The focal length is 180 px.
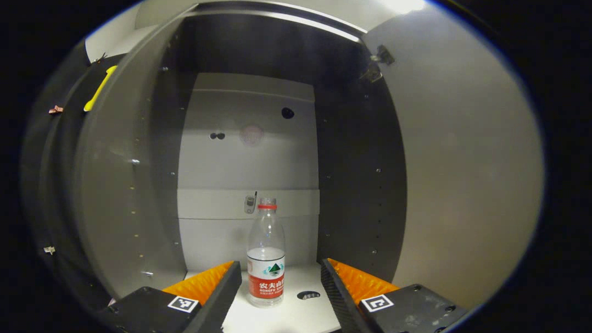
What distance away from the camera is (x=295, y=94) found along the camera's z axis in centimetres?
49.1

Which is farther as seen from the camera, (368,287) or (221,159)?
(221,159)

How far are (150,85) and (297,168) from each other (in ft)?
1.27

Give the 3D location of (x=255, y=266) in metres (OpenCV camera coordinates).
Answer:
(-0.061, 0.176, 0.227)

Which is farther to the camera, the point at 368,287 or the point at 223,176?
the point at 223,176

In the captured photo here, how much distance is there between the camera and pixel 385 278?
0.21 metres

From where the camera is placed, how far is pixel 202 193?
1.175 feet

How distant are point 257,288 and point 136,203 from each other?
0.24 m

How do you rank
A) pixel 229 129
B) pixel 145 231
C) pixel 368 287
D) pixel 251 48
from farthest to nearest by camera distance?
pixel 229 129
pixel 251 48
pixel 145 231
pixel 368 287

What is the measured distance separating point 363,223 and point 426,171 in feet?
0.56

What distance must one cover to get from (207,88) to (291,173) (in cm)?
36.0

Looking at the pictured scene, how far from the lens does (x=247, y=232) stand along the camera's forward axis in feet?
1.25

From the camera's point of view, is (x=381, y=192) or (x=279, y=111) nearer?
(x=381, y=192)

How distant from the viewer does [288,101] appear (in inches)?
18.87

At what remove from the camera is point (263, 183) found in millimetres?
416

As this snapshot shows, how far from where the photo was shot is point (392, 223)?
0.766 feet

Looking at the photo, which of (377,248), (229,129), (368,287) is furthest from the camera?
(229,129)

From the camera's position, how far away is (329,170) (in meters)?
0.43

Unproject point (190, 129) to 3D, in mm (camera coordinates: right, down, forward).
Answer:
(-257, -109, 372)

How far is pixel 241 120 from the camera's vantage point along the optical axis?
0.42 metres

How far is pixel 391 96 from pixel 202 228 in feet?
1.60

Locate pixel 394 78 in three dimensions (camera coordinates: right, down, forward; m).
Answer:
(0.161, -0.163, 0.218)

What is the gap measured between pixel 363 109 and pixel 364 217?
234mm
